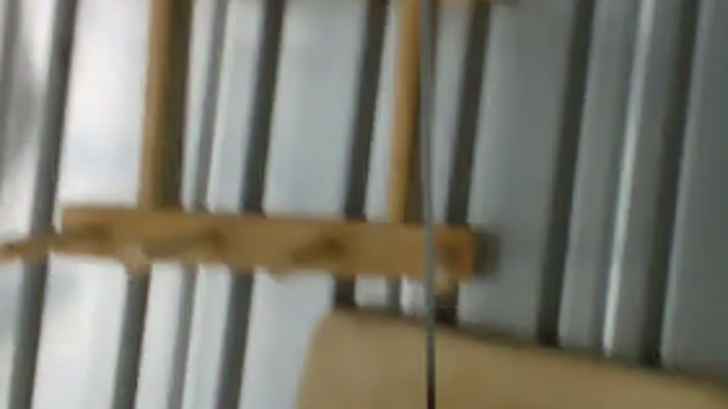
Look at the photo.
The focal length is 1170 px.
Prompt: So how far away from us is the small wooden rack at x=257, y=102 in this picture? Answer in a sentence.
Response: Looking through the camera, the small wooden rack at x=257, y=102 is about 41.3 cm away.

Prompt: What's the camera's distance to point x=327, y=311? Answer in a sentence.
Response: Measured from the camera, point x=327, y=311 is 41.4 cm away.

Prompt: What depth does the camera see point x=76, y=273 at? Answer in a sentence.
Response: The range from the camera to point x=76, y=273 is 43.0 cm.

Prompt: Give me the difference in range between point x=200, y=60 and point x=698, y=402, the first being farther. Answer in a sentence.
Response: Depth-wise, point x=200, y=60 exceeds point x=698, y=402 by 6.3 cm.

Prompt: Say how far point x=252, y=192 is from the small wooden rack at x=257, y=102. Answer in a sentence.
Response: The Euclidean distance from point x=252, y=192 to the small wooden rack at x=257, y=102 measures 3.2 cm.

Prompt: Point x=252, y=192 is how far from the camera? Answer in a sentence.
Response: Point x=252, y=192 has a depth from the camera of 41.2 cm.

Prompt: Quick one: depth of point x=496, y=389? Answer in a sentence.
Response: From the look of it, point x=496, y=389 is 37.5 cm from the camera.

